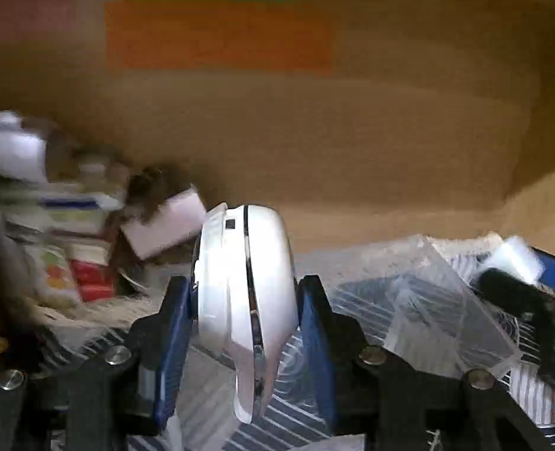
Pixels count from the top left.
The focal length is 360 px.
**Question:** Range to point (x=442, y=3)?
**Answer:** 292 mm

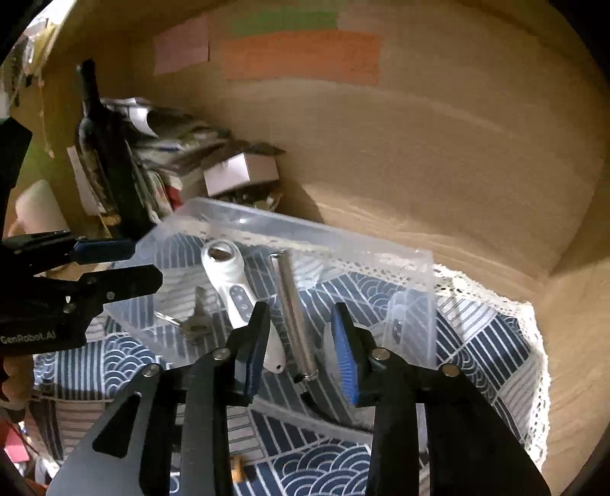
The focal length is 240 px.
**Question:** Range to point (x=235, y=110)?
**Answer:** 280 mm

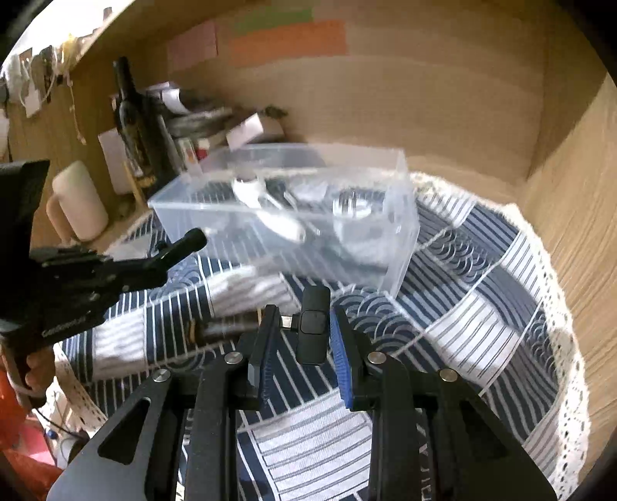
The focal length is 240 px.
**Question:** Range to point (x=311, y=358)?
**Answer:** 113 mm

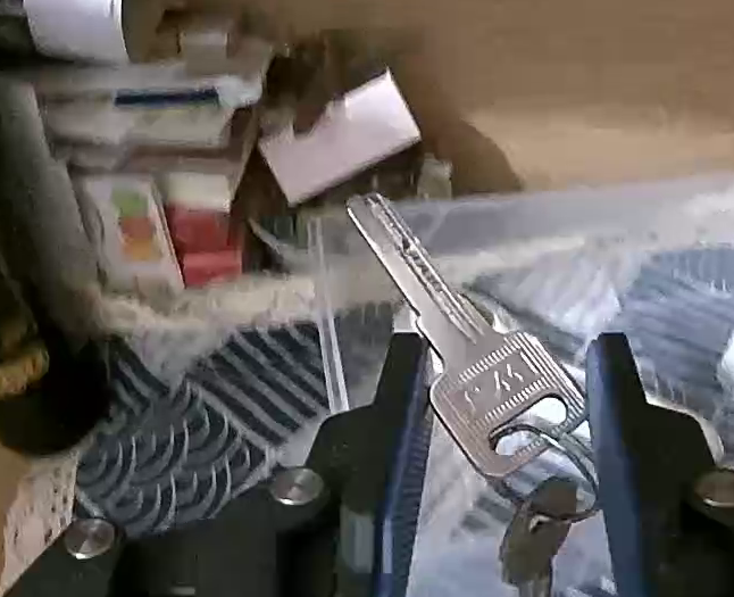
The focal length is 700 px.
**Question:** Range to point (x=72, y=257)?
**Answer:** 298 mm

